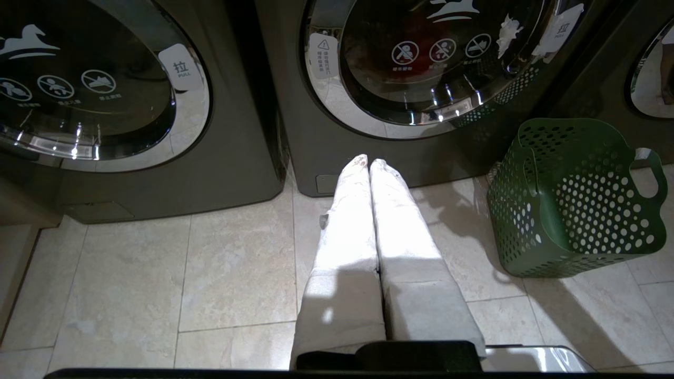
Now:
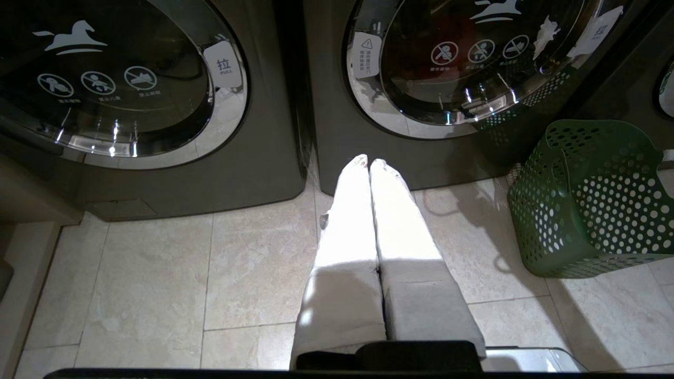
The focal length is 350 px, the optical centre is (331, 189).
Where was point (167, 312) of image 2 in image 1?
[142, 314]
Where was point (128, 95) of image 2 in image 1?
[88, 98]
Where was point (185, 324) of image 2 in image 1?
[160, 326]
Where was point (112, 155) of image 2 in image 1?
[75, 157]
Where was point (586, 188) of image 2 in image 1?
[565, 187]
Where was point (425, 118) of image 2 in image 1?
[391, 119]
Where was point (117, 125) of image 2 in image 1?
[80, 128]
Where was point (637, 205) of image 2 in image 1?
[611, 204]
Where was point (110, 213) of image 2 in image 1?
[88, 216]
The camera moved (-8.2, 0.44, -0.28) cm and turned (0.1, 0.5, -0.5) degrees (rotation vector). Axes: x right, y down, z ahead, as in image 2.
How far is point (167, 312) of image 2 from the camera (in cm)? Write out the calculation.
In image 1: (142, 314)
Lens distortion: small
With the camera's turn undone = (142, 314) rotated by (-0.1, -0.5, 0.5) degrees = (137, 314)
Disparity in x = 137 - 167 = -30 px
Pixels from centre = 137 - 331 = -194 px
Depth = (focal length * move right - pixels from centre * move ahead) / disparity = (350 * (-8.2) - (-194) * (-0.28)) / (-30) = (-2870 - 54.32) / (-30) = -2924.32 / (-30) = 97.5 cm
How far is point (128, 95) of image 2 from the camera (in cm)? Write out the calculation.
In image 1: (88, 98)
Lens distortion: small
With the camera's turn undone = (88, 98) rotated by (-0.1, -0.5, 0.5) degrees = (84, 96)
Disparity in x = 84 - 128 = -44 px
Pixels from centre = 84 - 331 = -247 px
Depth = (focal length * move right - pixels from centre * move ahead) / disparity = (350 * (-8.2) - (-247) * (-0.28)) / (-44) = (-2870 - 69.16) / (-44) = -2939.16 / (-44) = 66.8 cm
